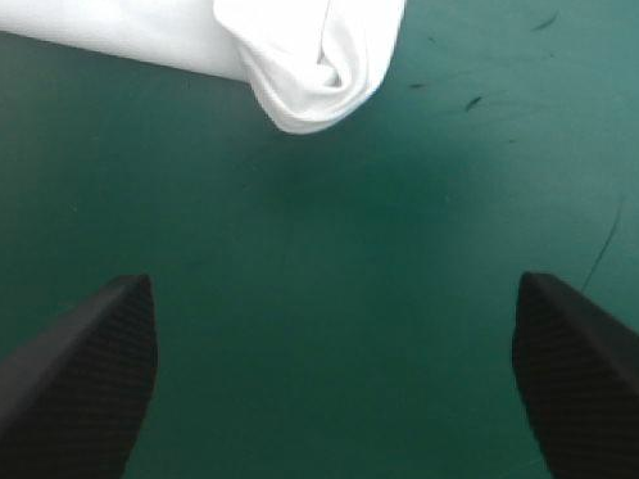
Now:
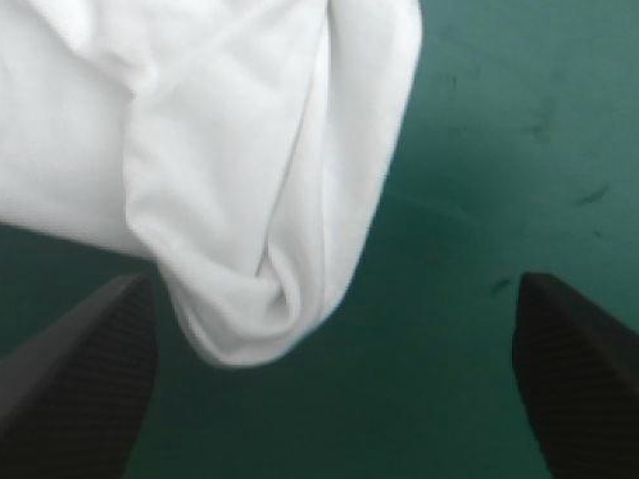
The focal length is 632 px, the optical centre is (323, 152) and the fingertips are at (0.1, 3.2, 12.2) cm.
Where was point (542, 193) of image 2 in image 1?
[504, 22]
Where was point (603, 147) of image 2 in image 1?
out of view
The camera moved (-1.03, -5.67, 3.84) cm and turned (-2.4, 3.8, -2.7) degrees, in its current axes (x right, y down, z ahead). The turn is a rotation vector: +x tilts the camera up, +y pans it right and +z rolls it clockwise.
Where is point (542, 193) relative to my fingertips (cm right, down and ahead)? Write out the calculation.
Same point in image 1: (504, 22)
Lens distortion: small
Corrected for the turn = (504, 22) rotated by (2.4, -3.8, 2.7) degrees = (467, 4)
Parallax in y = 4 - 193 = -189 px
Pixels from centre = 4 - 152 = -148 px
Depth = (focal length * move down - pixels from centre * move ahead) / parallax = (632 * (-5.67) - (-148) * 3.84) / (-189) = (-3583.44 - (-568.32)) / (-189) = -3015.12 / (-189) = 16.0 cm
Right of the camera = (x - centre x) * depth / focal length = (542 - 323) * 16.0 / 632 = 5.5 cm
Down from the camera = (y - centre y) * depth / focal length = (193 - 152) * 16.0 / 632 = 1.0 cm
From the fingertips = (right, down, depth) - fingertips = (5.5, 1.0, 16.0) - (0.1, 3.2, 12.2) = (5.4, -2.2, 3.8) cm
Is that point where the fingertips would close? no
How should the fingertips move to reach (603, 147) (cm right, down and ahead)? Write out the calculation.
Same point in image 1: out of view, so can't triangulate
Depth by eye ~ 16.1 cm
Right of the camera = (x - centre x) * depth / focal length = (603 - 323) * 16.1 / 632 = 7.1 cm
Down from the camera = (y - centre y) * depth / focal length = (147 - 152) * 16.1 / 632 = -0.1 cm
From the fingertips = (right, down, depth) - fingertips = (7.1, -0.1, 16.1) - (0.1, 3.2, 12.2) = (7.0, -3.3, 3.9) cm
Is that point where the fingertips would close? no
